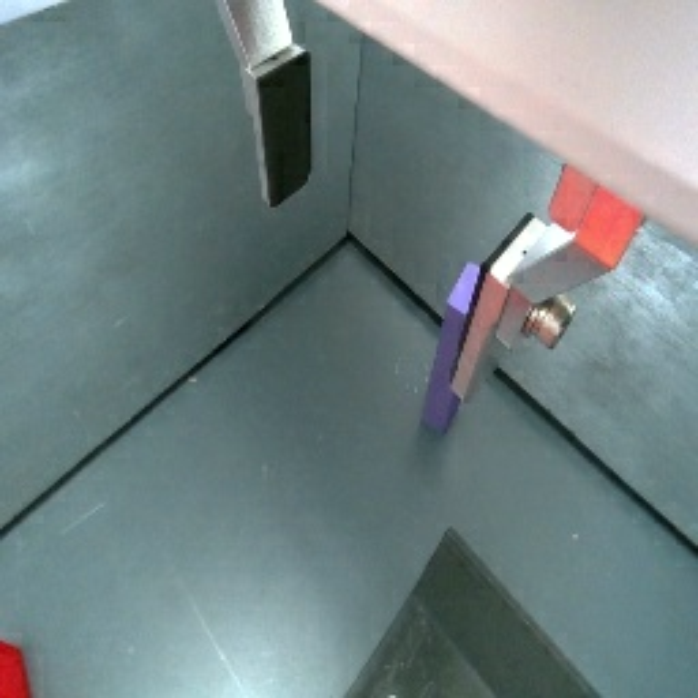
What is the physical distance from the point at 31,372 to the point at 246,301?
0.157 m

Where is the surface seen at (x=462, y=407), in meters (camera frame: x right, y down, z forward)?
(0.096, 0.033, 0.337)

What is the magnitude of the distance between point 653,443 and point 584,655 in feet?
0.386

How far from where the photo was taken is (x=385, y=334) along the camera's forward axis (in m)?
0.371

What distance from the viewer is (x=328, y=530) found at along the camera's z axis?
0.291 m

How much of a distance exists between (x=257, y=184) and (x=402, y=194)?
0.129 meters

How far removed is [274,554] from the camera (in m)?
0.283

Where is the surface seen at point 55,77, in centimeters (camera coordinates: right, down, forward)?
(-19.3, -13.9, 28.6)

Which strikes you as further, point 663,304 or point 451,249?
point 451,249

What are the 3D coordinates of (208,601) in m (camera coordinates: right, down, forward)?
(-0.084, 0.118, 0.269)

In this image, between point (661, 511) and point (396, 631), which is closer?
point (396, 631)

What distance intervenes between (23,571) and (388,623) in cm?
23.7

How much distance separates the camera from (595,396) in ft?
1.008

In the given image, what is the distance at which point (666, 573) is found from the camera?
0.280 meters

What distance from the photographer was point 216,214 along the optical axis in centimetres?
34.8

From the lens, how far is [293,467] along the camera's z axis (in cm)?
31.2

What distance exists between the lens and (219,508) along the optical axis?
0.974ft

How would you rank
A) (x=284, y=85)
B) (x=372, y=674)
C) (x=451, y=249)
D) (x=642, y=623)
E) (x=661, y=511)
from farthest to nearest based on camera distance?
(x=451, y=249)
(x=661, y=511)
(x=642, y=623)
(x=372, y=674)
(x=284, y=85)

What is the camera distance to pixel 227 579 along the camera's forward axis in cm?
27.5

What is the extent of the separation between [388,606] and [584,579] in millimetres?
130

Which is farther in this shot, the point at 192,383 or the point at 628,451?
the point at 192,383

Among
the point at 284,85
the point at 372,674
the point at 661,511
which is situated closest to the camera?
the point at 284,85

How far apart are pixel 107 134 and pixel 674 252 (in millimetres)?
400
